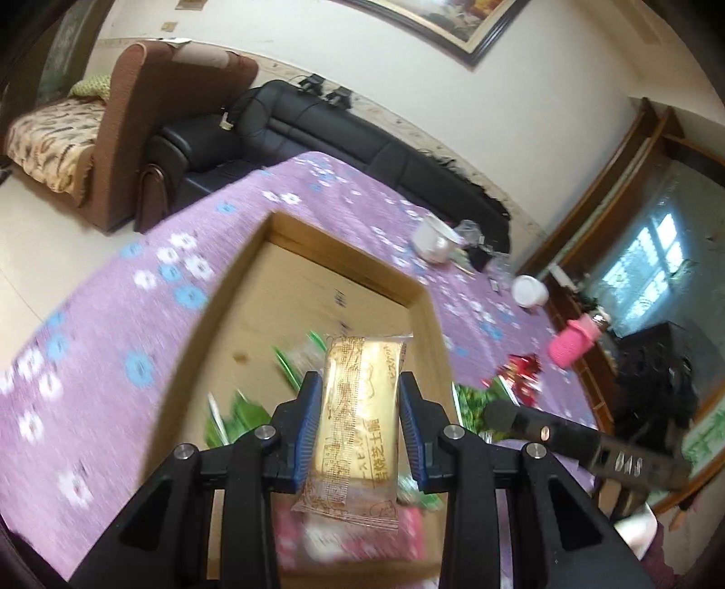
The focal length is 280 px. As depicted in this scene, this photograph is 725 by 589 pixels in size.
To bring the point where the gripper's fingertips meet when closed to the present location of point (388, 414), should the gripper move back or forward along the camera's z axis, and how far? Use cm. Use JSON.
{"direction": "back", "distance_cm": 2.1}

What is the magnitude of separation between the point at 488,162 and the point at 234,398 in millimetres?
1938

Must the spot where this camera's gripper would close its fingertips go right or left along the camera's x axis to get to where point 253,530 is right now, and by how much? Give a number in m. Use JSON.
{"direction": "left", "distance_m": 0.022}

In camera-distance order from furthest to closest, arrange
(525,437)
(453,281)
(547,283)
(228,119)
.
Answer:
(547,283), (228,119), (453,281), (525,437)

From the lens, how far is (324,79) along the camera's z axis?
1.257m

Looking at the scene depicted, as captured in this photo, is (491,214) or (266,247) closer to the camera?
(266,247)

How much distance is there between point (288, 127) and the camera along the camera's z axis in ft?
4.099

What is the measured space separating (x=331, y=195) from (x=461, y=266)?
0.323m

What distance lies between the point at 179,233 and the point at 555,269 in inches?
68.79

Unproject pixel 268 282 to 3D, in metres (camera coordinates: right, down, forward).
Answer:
(-0.084, -0.022, 0.249)

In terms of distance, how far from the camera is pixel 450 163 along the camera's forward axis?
154.8 cm

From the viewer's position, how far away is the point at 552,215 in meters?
1.666

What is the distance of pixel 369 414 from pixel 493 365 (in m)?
0.337

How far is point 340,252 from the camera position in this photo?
0.997 ft

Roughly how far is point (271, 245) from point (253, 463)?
260 mm

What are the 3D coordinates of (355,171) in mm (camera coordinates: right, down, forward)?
(-9, -354, 677)

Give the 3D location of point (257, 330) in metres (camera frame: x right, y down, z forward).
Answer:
(-0.079, 0.018, 0.206)

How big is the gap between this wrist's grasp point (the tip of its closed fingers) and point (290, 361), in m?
0.086

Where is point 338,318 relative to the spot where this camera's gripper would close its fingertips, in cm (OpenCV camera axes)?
(-1.9, -2.4, 13.6)

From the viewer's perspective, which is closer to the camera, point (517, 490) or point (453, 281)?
point (517, 490)

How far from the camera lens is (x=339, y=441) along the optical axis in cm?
10.5

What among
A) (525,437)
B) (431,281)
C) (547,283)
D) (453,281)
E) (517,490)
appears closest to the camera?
(517,490)

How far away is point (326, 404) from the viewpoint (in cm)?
11.6

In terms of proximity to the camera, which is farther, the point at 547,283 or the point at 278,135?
the point at 547,283

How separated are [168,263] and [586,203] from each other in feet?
6.887

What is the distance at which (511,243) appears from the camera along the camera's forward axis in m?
1.825

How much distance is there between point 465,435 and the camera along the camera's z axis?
0.073 m
